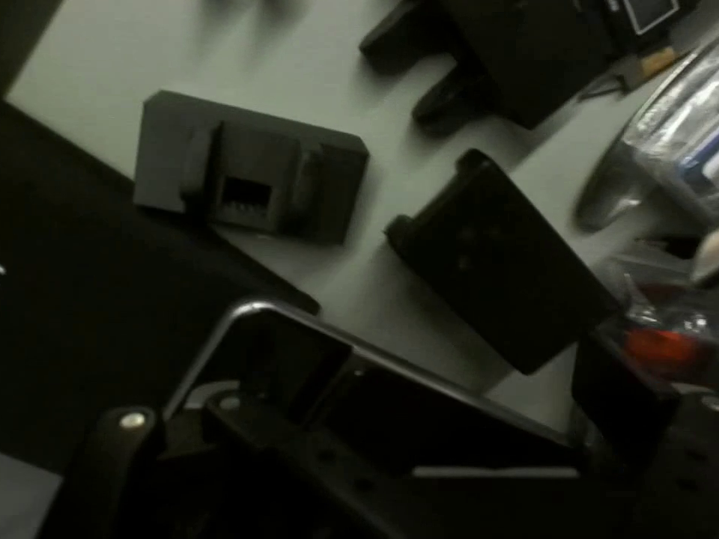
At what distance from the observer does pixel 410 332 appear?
0.844 ft

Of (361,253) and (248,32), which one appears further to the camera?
(361,253)

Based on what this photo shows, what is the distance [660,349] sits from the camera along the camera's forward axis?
241mm

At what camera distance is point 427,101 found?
0.666ft

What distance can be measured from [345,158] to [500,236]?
0.198 ft

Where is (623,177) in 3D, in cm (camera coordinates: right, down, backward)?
(10.4, -3.6, -22.4)

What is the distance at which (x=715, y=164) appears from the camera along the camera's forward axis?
20.1 cm

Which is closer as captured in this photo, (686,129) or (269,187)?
(269,187)

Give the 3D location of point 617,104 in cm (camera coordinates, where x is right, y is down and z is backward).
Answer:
(10.1, -6.5, -22.4)

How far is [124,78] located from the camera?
0.193 meters

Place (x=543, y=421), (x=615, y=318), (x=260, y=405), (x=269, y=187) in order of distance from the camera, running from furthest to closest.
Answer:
(x=543, y=421) → (x=615, y=318) → (x=269, y=187) → (x=260, y=405)

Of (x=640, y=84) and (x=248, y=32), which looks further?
(x=640, y=84)

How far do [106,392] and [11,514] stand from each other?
0.242ft

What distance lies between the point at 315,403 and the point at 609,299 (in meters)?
0.120

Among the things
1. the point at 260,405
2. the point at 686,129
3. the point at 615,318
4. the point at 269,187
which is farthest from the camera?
the point at 615,318

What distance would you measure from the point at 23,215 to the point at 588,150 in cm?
21.5

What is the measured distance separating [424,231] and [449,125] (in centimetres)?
5.3

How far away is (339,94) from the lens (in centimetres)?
20.7

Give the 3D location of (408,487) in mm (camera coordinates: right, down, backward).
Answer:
(7, 33, -84)

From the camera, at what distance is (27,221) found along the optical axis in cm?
18.2

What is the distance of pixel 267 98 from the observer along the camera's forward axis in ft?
0.668

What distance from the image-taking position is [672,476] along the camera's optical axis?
90 millimetres

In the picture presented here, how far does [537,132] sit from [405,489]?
0.177 meters
